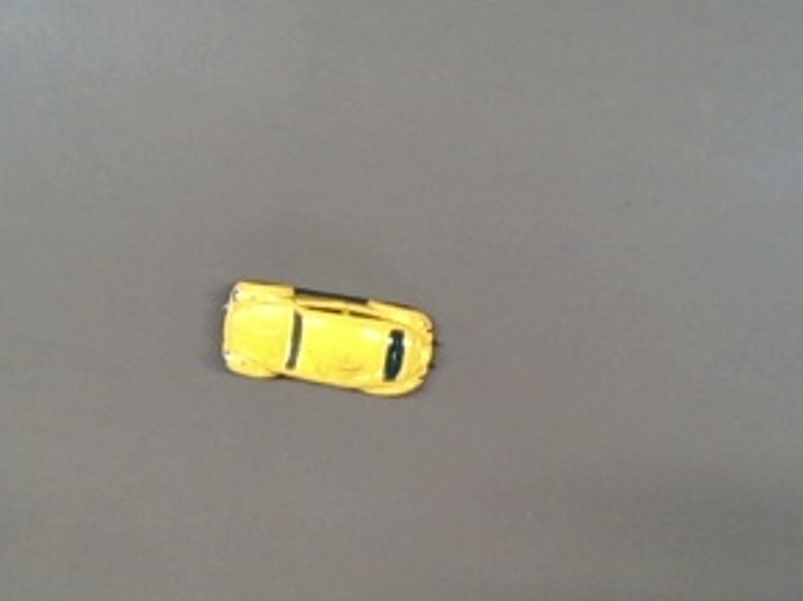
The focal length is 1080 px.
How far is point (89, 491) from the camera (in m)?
0.576
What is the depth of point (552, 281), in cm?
55.1
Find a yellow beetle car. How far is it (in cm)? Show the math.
Pixel: (358, 344)
Opposite edges: (226, 324), (434, 355)
Span in the image = sqrt((434 - 226)**2 + (355 - 324)**2) = 210 px
Physical span ~ 10.5 cm
Distance from the camera = focal length * physical span / span in the image = 1080 * 10.5 / 210 = 54.0 cm
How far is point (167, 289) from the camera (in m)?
0.559
